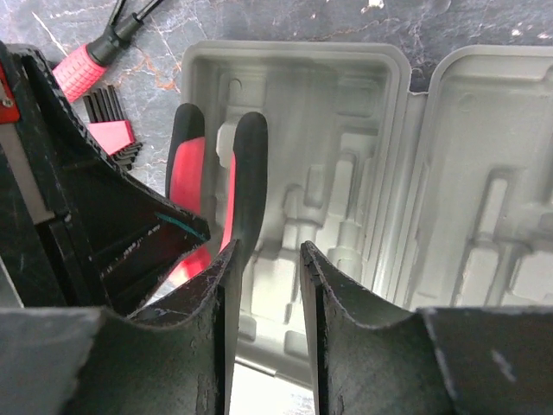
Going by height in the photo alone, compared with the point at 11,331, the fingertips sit higher.
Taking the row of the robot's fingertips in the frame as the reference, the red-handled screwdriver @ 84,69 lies above it.
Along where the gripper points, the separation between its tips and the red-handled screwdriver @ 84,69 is 13.7 centimeters.
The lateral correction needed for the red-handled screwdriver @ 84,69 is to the left.
